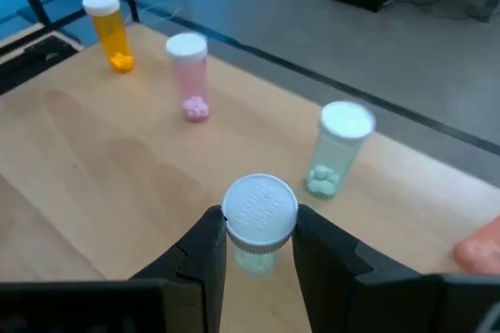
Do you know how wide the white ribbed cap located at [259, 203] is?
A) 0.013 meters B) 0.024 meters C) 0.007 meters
B
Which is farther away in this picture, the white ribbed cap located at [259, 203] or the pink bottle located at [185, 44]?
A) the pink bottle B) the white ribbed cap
A
